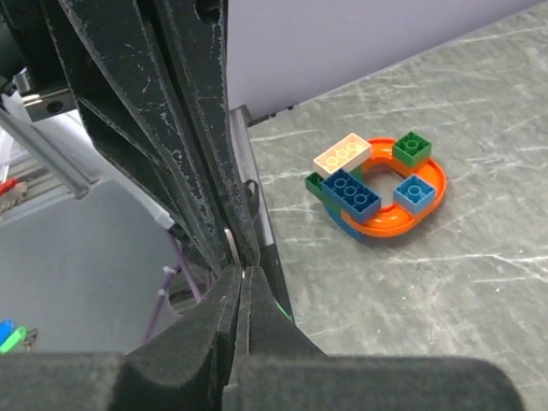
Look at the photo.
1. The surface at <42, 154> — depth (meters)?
0.699 meters
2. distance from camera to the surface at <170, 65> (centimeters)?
13.1 centimeters
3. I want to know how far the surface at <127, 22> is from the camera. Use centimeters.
12.2 centimeters
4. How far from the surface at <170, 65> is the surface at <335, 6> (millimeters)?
594 millimeters
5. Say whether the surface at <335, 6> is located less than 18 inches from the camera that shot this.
Nope
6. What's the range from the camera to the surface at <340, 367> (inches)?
1.3 inches
